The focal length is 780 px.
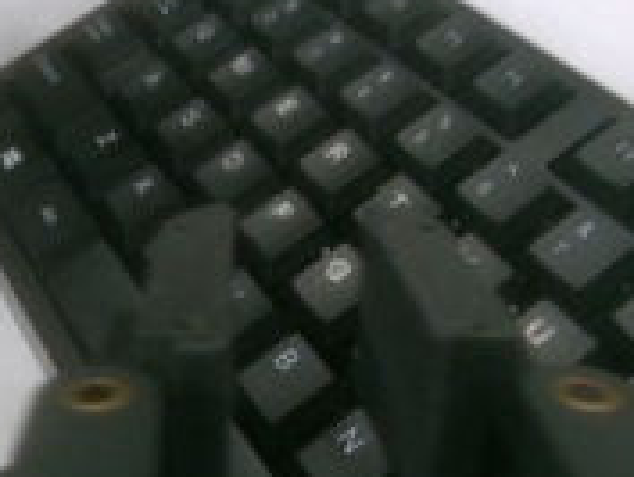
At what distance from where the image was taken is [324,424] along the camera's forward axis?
0.138 metres

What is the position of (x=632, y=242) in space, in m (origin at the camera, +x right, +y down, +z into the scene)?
(0.057, 0.001, 0.150)

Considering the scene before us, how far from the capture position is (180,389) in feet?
0.218

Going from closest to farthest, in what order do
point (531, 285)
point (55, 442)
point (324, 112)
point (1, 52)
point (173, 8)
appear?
point (55, 442)
point (531, 285)
point (324, 112)
point (173, 8)
point (1, 52)

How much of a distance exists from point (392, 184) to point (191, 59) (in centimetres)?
6.6

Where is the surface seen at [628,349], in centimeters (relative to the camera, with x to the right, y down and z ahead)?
(5.2, 1.9, 13.8)

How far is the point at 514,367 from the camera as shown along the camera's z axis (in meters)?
0.076

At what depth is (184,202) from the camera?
171 mm

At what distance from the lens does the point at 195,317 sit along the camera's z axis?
70 millimetres

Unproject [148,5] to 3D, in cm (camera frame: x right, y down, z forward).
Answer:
(-4.7, -6.4, 21.0)

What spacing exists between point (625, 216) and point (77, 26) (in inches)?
5.79

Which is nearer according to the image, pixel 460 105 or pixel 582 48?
pixel 460 105

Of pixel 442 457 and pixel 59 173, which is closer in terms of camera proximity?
pixel 442 457

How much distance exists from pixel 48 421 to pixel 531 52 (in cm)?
14.9

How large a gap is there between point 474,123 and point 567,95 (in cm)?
2.1

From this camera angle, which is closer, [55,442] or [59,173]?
[55,442]

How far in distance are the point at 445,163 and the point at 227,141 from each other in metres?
0.050

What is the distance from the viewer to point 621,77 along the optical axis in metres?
0.201

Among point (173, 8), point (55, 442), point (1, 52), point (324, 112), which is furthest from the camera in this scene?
point (1, 52)

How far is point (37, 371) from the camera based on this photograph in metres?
0.171

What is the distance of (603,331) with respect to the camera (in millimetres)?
141

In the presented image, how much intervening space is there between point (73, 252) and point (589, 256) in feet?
0.343

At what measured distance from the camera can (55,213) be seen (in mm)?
174
